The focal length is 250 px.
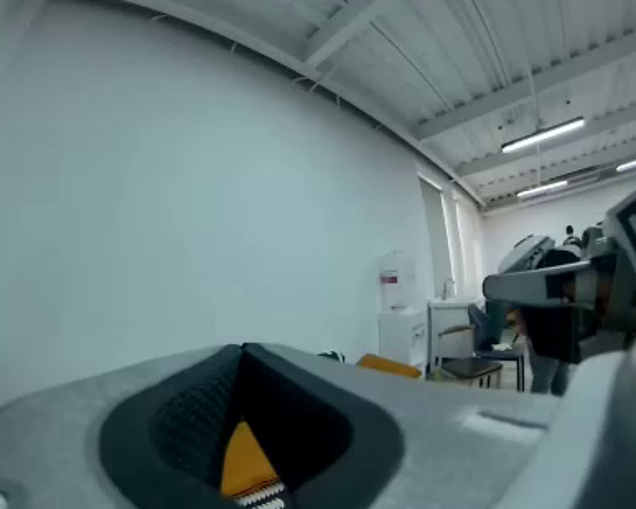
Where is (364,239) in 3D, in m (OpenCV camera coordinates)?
(0.380, -0.116, 2.063)

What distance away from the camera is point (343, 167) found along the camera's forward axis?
6.497ft

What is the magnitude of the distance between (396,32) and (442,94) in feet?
3.485

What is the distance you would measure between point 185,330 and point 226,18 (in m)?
1.828

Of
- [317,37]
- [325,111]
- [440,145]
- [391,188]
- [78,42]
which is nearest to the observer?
[78,42]

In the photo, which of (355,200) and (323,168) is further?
(355,200)

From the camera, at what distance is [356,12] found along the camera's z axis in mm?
1180

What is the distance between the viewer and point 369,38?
1.574 m

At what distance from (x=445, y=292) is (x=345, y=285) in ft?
6.857

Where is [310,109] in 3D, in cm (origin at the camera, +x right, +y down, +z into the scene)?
(-1.2, -114.0, 179.6)

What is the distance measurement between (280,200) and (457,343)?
2485 millimetres

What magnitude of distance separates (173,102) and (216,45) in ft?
2.124

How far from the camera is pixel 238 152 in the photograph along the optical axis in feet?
4.165

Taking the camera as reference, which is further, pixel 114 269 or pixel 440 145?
pixel 440 145

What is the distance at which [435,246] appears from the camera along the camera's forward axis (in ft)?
11.759

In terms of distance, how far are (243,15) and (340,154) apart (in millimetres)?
1266

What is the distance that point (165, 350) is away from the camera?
91.1cm

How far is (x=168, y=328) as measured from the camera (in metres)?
0.931

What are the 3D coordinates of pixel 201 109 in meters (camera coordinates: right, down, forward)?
(-0.604, -0.804, 1.118)

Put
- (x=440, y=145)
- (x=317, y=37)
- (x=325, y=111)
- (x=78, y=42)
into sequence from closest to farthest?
(x=78, y=42) → (x=317, y=37) → (x=325, y=111) → (x=440, y=145)

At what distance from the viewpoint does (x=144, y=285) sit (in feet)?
2.844

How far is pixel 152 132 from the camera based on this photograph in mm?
913

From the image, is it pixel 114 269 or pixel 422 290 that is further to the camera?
pixel 422 290
